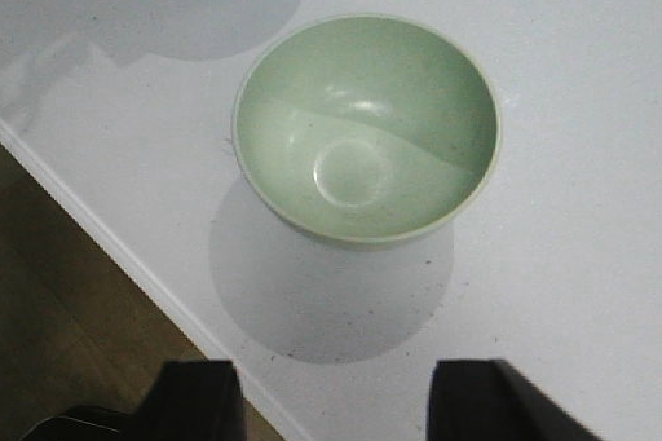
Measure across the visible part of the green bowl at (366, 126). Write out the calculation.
Actual size ≈ 12.8 cm
Edge pixels: (235, 119), (496, 139)
Apparent size = √((496 − 235)² + (139 − 119)²) = 262 px
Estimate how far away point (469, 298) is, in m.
0.344
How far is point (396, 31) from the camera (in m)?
0.338
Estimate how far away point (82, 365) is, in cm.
113.3
